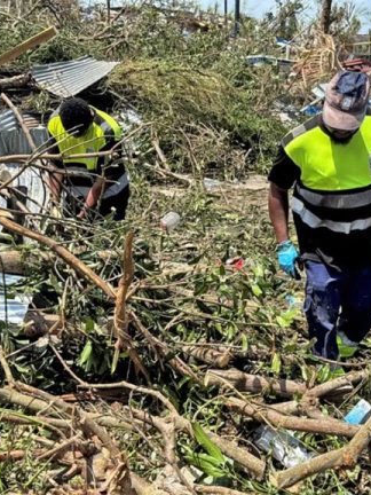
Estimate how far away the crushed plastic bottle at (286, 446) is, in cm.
217.4
